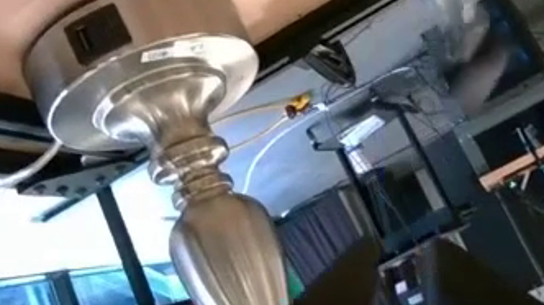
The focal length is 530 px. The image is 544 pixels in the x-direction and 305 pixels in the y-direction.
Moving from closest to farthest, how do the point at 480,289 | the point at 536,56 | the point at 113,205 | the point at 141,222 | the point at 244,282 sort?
the point at 480,289
the point at 244,282
the point at 536,56
the point at 113,205
the point at 141,222

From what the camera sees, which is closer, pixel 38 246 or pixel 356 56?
pixel 356 56

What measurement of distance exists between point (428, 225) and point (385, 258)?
31.2cm

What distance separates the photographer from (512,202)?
303.2cm

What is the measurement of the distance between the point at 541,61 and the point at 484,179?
0.65 m

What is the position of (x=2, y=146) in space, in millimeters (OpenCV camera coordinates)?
(-165, -3, 361)

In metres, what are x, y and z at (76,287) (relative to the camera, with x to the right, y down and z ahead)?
(-1.317, 0.929, 3.852)

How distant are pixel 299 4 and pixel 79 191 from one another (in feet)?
0.74

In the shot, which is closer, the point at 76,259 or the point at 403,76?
the point at 403,76

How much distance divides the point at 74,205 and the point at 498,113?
7.335ft

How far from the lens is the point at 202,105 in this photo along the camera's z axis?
319 mm

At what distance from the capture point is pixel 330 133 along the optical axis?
3.31 m

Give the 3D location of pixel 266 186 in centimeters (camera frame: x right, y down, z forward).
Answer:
(-2.9, 25.0, 399.8)

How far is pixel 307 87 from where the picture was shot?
273.1cm

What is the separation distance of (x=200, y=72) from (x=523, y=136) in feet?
8.84

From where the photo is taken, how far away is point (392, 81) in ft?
9.97

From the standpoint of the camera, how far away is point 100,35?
277 mm

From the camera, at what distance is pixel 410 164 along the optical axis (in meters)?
3.37

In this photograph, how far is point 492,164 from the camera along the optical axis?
8.865 feet

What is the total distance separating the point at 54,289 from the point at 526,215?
10.051ft

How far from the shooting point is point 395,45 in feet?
8.71

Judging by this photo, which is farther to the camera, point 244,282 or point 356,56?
point 356,56

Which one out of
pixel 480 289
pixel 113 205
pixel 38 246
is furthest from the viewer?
pixel 38 246
